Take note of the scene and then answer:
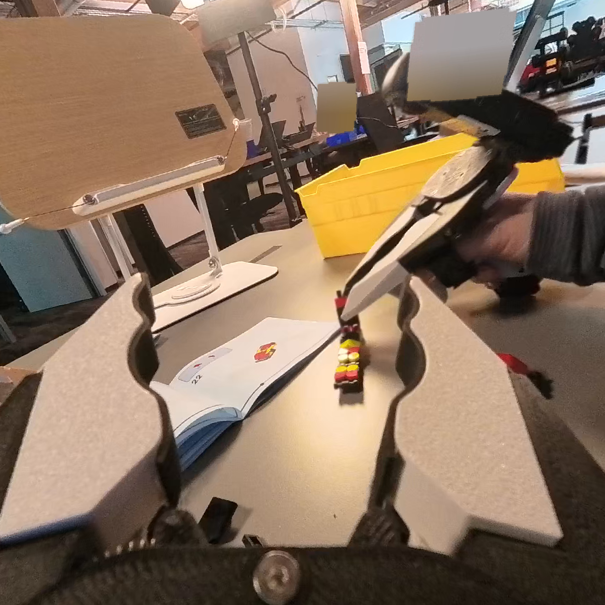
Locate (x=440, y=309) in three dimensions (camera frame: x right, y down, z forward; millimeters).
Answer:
(39, 2, 114)

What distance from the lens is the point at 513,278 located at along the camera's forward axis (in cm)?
30.8

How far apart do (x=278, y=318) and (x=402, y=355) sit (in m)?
0.30

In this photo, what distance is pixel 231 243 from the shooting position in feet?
9.89

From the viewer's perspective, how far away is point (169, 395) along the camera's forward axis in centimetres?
28.0

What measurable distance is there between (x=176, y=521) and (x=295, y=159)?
3.02 m

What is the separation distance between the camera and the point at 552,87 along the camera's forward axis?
233.5cm

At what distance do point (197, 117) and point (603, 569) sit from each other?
618 millimetres

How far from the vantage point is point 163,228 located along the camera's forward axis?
15.673 ft

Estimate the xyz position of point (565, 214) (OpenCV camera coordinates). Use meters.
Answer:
(0.164, -0.055, 0.256)

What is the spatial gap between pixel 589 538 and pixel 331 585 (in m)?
0.04

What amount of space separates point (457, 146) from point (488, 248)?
37.3 centimetres

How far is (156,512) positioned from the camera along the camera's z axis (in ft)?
0.23

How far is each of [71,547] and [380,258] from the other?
29.5cm

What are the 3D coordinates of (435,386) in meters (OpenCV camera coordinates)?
(0.029, 0.019, 0.086)

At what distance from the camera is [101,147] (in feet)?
1.53

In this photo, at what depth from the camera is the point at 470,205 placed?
0.25 meters

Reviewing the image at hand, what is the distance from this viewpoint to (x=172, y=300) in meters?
0.55
